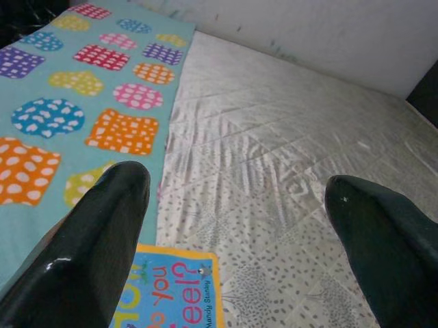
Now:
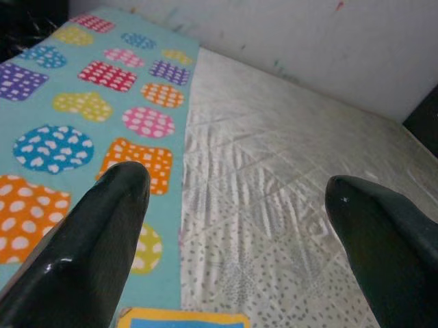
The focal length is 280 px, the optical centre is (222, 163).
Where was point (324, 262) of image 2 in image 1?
[300, 216]
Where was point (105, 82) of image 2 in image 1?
[99, 62]
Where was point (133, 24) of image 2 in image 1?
[130, 12]
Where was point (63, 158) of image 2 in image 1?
[56, 125]
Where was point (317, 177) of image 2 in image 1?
[303, 144]
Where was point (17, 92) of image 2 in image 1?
[16, 71]
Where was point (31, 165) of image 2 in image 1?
[27, 130]
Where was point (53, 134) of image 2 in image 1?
[48, 105]
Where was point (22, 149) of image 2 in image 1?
[19, 118]
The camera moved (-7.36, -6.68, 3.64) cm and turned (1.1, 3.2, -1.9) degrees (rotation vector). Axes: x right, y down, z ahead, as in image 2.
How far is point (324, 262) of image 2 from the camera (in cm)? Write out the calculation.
In image 1: (300, 216)
Lens distortion: small
Without the rotation = (300, 216) rotated by (-1.1, -3.2, 1.9) degrees = (282, 223)
Parallax in x = 282 − 324 = -42 px
Pixels from centre = 282 − 222 = 60 px
Depth = (focal length × move right − pixels from centre × move ahead) ÷ parallax = (280 × (-7.36) − 60 × 3.64) ÷ (-42) = (-2060.8 − 218.4) ÷ (-42) = -2279.2 ÷ (-42) = 54.3 cm
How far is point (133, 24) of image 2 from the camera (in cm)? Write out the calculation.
In image 1: (130, 12)
Lens distortion: small
Without the rotation = (130, 12) rotated by (-1.1, -3.2, 1.9) degrees = (118, 13)
Parallax in x = 118 − 133 = -15 px
Pixels from centre = 118 − 222 = -104 px
Depth = (focal length × move right − pixels from centre × move ahead) ÷ parallax = (280 × (-7.36) − (-104) × 3.64) ÷ (-15) = (-2060.8 − (-378.56)) ÷ (-15) = -1682.24 ÷ (-15) = 112.1 cm
